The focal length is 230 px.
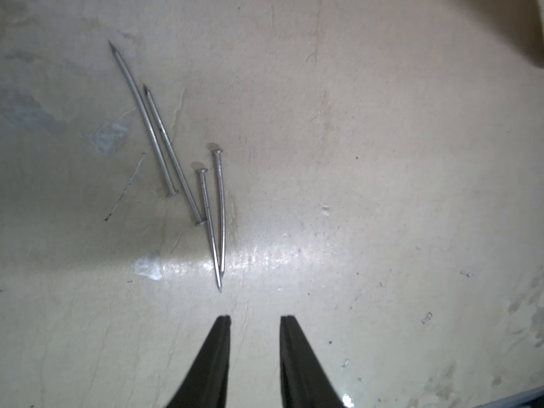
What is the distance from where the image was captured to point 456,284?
8.10 inches

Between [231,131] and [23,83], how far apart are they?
0.316ft

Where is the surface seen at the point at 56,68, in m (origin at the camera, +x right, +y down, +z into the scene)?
(-0.100, -0.059, 0.099)

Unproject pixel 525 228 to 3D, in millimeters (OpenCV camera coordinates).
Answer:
(225, 20, 217)

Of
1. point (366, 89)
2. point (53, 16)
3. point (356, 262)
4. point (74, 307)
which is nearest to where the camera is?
point (53, 16)

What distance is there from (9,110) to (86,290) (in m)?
0.09

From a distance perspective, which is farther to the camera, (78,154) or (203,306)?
(203,306)

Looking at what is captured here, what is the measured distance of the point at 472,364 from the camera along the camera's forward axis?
0.764 ft

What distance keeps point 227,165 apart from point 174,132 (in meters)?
0.03

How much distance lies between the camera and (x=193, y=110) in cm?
12.0

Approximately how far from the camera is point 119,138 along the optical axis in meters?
0.11

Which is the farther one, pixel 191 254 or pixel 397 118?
pixel 397 118

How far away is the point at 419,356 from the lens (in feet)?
0.69

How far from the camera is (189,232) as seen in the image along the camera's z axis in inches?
5.16

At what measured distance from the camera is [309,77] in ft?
0.44

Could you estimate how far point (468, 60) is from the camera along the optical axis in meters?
0.16

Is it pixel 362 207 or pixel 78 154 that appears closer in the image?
pixel 78 154

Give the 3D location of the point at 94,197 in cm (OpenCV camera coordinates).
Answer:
(-9.2, -0.3, 11.4)

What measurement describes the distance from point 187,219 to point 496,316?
0.29 meters

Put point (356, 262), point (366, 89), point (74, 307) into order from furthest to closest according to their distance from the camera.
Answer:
point (356, 262)
point (366, 89)
point (74, 307)

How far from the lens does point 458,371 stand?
22.9 centimetres

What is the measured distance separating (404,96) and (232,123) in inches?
4.58

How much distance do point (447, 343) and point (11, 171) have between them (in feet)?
1.09
